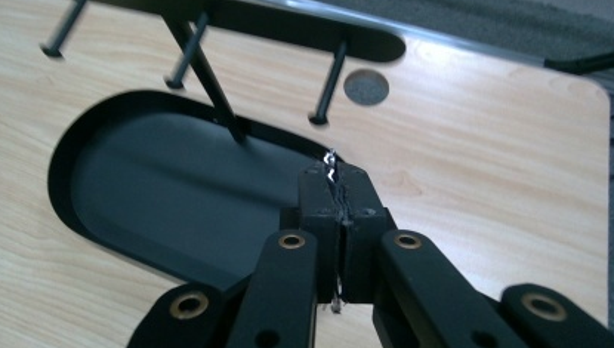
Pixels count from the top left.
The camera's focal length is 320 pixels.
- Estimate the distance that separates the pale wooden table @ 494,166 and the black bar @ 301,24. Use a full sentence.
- The vector from the pale wooden table @ 494,166 to the black bar @ 301,24 has a length of 25.7 centimeters.
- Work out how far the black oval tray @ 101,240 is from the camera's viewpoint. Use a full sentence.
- The camera's distance to the black oval tray @ 101,240 comes out to 29.6 centimeters.
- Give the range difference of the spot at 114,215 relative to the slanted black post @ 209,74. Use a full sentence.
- The difference in camera distance, the spot at 114,215 minus the slanted black post @ 209,74, is 8.2 centimeters.
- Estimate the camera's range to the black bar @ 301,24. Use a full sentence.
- The black bar @ 301,24 has a depth from the camera of 15.3 centimeters.
